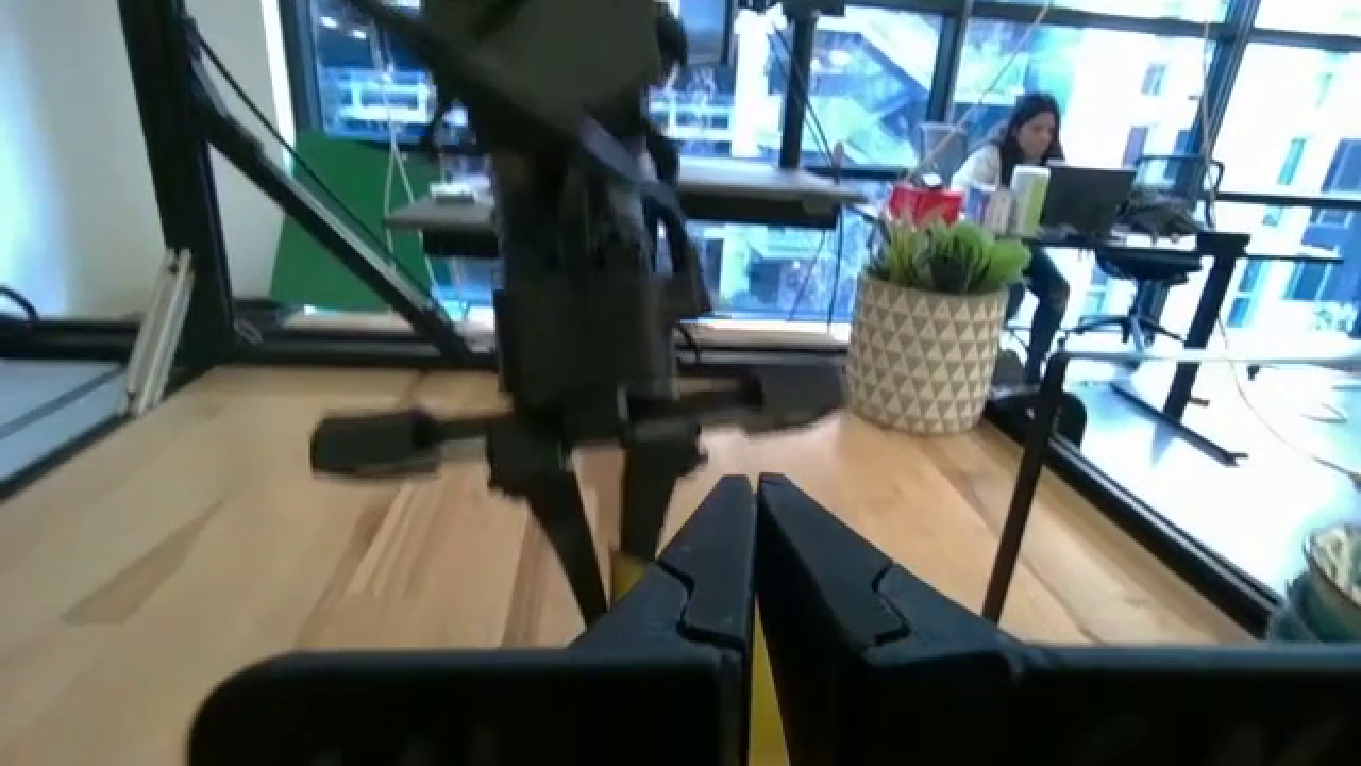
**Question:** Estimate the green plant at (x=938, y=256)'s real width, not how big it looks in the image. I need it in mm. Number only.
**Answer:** 60

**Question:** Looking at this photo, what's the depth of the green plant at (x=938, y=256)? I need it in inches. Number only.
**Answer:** 23.2

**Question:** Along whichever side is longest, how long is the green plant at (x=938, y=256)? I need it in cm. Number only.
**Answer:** 13.0

